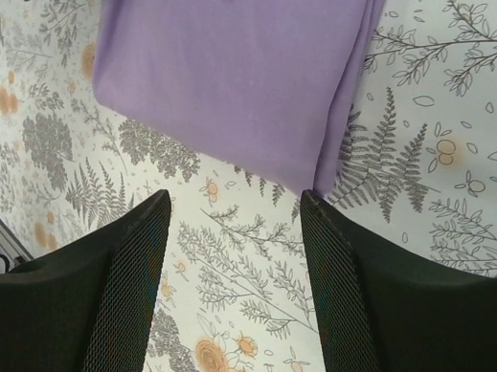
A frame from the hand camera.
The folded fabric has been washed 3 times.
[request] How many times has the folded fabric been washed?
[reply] 3 times
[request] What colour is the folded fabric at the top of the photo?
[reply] Light purple
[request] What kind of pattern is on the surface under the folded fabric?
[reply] Flowers and leafy sprigs
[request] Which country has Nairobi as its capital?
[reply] Kenya
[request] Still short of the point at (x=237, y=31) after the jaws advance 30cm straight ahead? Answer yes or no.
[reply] no
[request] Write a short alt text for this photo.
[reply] A piece of folded fabric lies on a patterned cloth in front of two gripper fingers.
